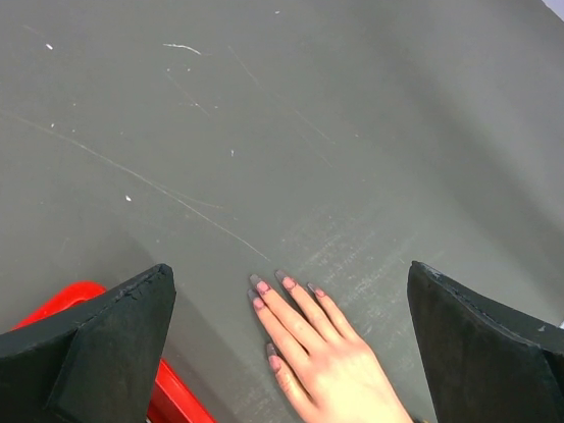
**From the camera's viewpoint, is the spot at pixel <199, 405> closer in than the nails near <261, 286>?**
yep

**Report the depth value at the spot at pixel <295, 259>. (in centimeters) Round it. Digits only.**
40

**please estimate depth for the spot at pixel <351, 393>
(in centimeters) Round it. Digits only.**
34

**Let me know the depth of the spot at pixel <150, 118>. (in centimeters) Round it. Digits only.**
42

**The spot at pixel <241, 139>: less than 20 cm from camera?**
nope

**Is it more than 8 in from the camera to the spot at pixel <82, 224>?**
yep

